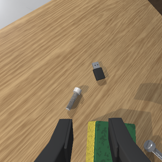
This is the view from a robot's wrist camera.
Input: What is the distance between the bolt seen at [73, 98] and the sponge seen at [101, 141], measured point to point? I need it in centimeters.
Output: 7.6 cm
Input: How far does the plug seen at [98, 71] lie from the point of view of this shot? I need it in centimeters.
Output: 25.8 cm
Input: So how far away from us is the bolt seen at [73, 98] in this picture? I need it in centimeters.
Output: 22.9 cm
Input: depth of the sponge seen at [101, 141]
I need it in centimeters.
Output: 19.6 cm
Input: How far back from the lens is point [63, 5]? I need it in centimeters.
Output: 28.3 cm
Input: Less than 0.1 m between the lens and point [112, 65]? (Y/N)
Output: N
